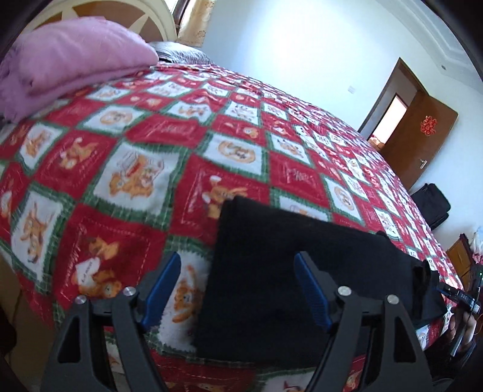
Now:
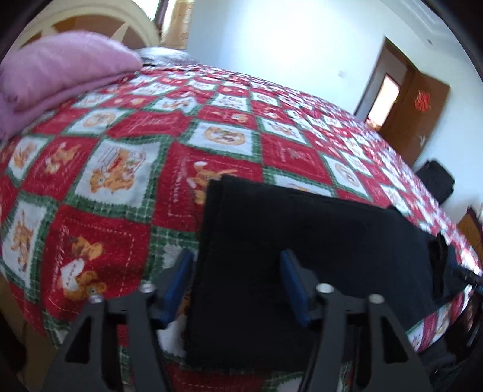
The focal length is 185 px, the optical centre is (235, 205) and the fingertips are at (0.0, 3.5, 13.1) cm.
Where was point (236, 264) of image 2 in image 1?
[242, 275]
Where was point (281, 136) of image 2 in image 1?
[288, 155]
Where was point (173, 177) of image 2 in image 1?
[190, 190]
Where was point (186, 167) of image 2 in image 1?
[202, 181]
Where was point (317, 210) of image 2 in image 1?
[314, 235]
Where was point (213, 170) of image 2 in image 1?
[227, 187]
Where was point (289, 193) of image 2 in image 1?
[292, 217]
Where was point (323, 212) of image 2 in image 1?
[319, 237]
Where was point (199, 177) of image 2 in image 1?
[214, 192]
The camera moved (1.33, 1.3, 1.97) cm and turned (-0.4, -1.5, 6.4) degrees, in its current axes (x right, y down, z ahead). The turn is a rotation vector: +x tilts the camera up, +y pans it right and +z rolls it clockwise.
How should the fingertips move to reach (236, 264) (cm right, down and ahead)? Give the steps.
In image 1: (242, 275)
Lens distortion: small
Corrected for the turn = (242, 275) rotated by (0.4, 1.5, -6.4) degrees = (255, 272)
Disparity in x = 255 - 236 = 19 px
Pixels from centre = 255 - 235 = 20 px
Depth = (focal length * move right - pixels from centre * move ahead) / disparity = (185 * 1.33 - 20 * 1.97) / 19 = (246.05 - 39.4) / 19 = 206.65 / 19 = 10.9 cm
Right of the camera = (x - centre x) * depth / focal length = (236 - 235) * 10.9 / 185 = 0.1 cm
Down from the camera = (y - centre y) * depth / focal length = (264 - 205) * 10.9 / 185 = 3.5 cm
From the fingertips = (right, down, depth) - fingertips = (0.1, 3.5, 10.9) - (0.0, 3.5, 13.1) = (0.1, 0.0, -2.2) cm
Between the fingers? yes
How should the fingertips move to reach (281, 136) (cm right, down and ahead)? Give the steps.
In image 1: (288, 155)
Lens distortion: too large to triangulate
Depth ~ 27.4 cm
Right of the camera ~ 7.3 cm
Down from the camera ~ -11.1 cm
From the fingertips = (right, down, depth) - fingertips = (7.3, -11.1, 27.4) - (0.0, 3.5, 13.1) = (7.3, -14.6, 14.3) cm
Between the fingers? no
